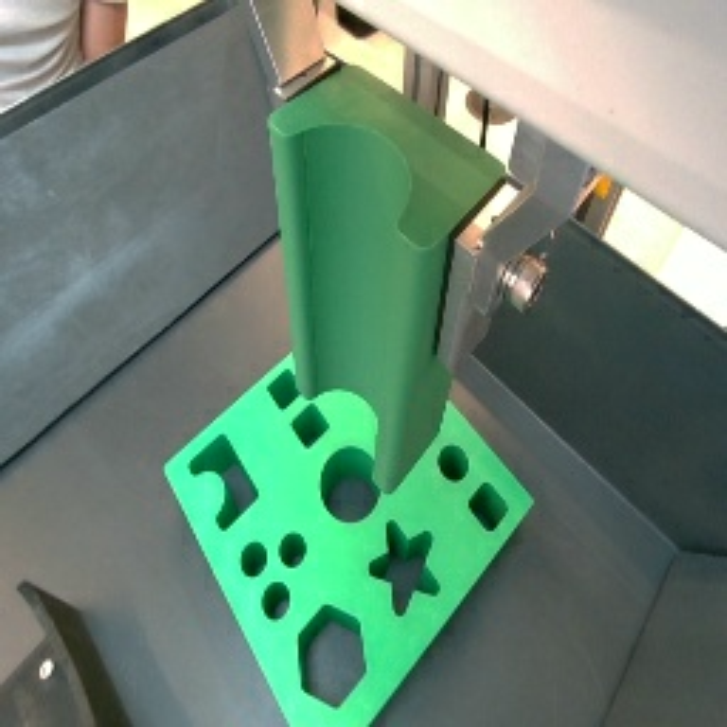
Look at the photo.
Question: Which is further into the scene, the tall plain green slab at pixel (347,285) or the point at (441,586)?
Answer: My answer is the point at (441,586).

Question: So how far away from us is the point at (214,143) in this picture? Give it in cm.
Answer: The depth is 54.0 centimeters.

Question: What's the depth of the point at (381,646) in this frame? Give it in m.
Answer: The depth is 0.325 meters.

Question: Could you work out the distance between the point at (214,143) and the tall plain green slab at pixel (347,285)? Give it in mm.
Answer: The distance is about 465 millimeters.

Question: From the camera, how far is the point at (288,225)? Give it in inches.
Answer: I'd estimate 5.5 inches.

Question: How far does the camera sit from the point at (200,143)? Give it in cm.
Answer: Roughly 53.3 centimeters.

